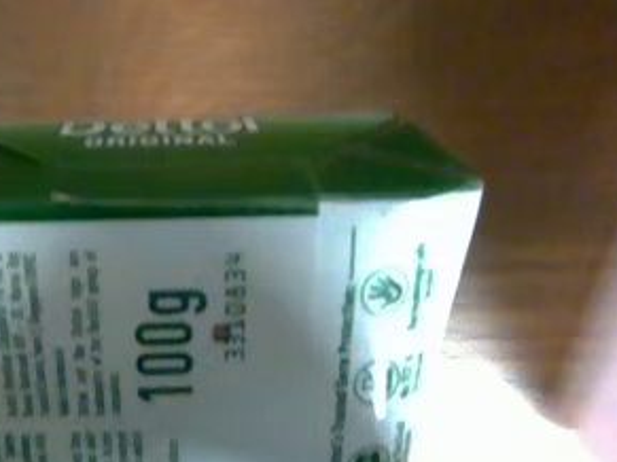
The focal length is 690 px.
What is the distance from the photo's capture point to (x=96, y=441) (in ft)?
0.210

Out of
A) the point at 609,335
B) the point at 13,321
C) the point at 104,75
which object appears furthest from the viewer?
the point at 609,335

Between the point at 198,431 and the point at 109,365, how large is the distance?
0.037 ft

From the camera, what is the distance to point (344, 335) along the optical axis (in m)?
0.064

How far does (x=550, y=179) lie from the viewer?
0.507 feet

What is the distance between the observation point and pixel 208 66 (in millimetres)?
134

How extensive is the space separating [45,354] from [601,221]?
0.435 feet

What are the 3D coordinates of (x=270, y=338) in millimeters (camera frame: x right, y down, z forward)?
(-4, 10, 63)

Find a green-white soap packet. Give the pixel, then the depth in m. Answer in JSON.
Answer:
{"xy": [172, 371], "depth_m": 0.062}

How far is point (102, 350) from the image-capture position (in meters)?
0.060

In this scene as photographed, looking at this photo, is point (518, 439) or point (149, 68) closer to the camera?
point (149, 68)

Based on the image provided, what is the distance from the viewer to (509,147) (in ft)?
0.494

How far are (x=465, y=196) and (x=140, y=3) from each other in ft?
0.291

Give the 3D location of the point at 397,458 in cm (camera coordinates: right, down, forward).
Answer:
(0.9, 2.3, 7.2)

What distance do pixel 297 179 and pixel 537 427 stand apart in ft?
0.459

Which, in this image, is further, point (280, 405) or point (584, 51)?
point (584, 51)

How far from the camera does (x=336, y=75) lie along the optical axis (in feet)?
0.455

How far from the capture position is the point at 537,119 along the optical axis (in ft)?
0.491
